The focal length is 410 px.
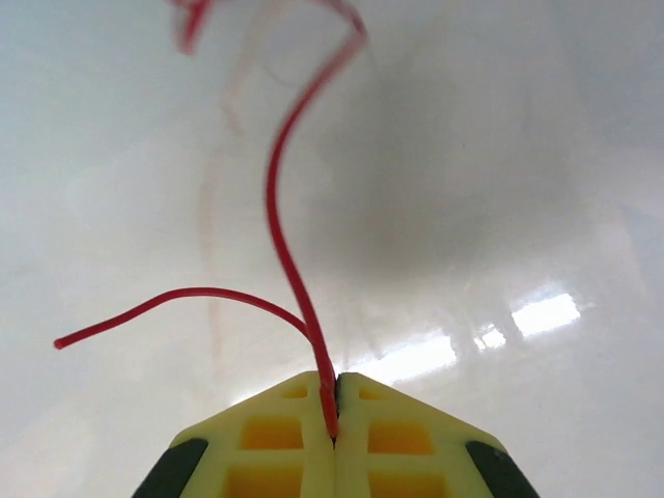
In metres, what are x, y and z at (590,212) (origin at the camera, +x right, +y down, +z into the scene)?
(0.068, -0.010, 0.105)

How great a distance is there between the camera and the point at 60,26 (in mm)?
111

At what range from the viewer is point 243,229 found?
0.12 m

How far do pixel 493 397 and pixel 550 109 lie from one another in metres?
0.09

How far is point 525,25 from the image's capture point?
95mm

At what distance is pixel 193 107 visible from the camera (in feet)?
0.37

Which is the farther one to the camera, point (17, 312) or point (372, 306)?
point (17, 312)

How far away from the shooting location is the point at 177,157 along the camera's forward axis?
0.12 meters

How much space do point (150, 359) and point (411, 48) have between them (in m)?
0.13

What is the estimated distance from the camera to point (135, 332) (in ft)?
0.45

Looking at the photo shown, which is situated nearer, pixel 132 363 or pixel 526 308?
pixel 526 308

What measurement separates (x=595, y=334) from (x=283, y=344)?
0.301 feet

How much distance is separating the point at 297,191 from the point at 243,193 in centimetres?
1.6

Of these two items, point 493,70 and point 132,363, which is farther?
point 132,363

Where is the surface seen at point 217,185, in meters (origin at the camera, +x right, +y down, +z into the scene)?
(-0.033, -0.019, 0.118)

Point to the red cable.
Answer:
[274, 218]

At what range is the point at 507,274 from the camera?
113mm

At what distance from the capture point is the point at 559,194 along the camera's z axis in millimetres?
105
